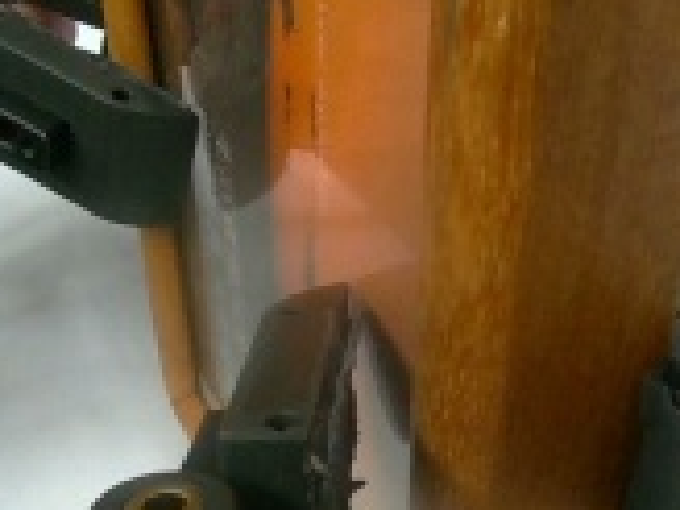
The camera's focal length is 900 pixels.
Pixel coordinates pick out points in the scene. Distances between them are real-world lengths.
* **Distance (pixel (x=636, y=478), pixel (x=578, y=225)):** 0.03 meters.
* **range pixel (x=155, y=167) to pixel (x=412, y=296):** 0.07 meters.
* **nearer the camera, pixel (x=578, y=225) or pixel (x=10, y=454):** Pixel (x=578, y=225).
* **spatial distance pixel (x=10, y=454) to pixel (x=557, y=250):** 0.21 meters.
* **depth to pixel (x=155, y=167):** 0.14 meters.
